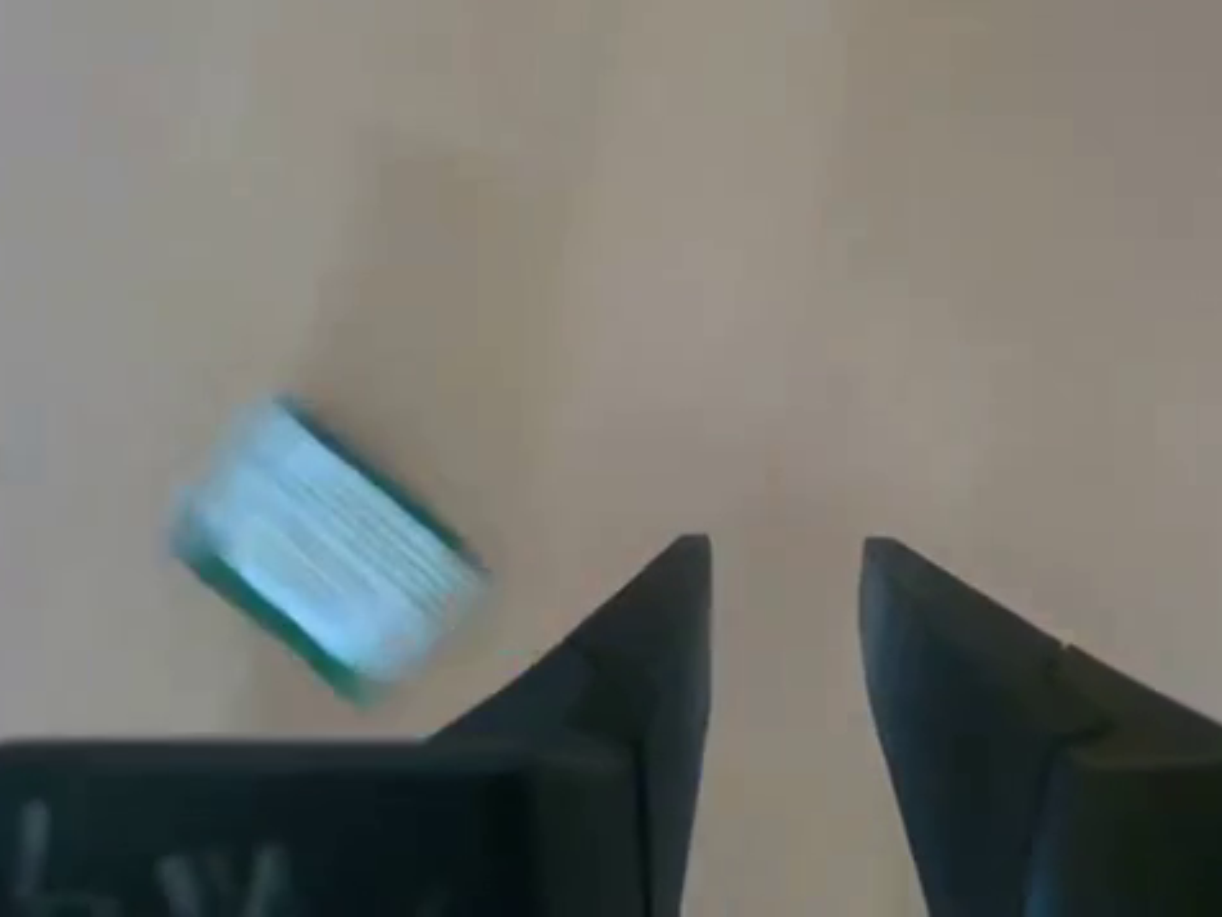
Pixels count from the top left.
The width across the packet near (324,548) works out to 3.7 cm.
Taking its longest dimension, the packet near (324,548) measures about 5.6 cm.
